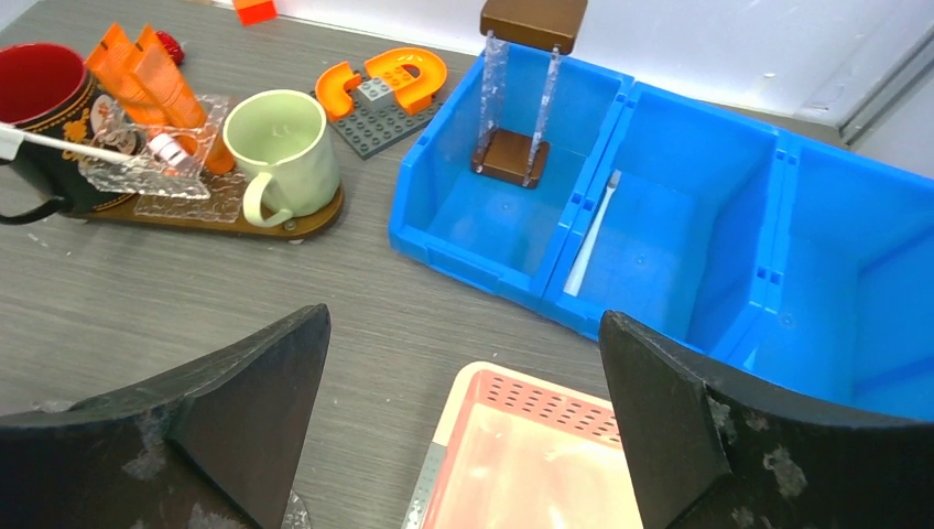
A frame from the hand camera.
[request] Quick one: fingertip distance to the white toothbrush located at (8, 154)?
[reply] Right now, the white toothbrush located at (8, 154) is 37.3 cm from the gripper tips.
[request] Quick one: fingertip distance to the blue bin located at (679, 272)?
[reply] Right now, the blue bin located at (679, 272) is 40.3 cm from the gripper tips.
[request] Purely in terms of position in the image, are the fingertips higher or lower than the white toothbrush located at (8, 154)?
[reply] The fingertips are lower in the image.
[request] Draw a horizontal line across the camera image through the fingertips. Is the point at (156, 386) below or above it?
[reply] The point at (156, 386) appears below the fingertips in the camera image.
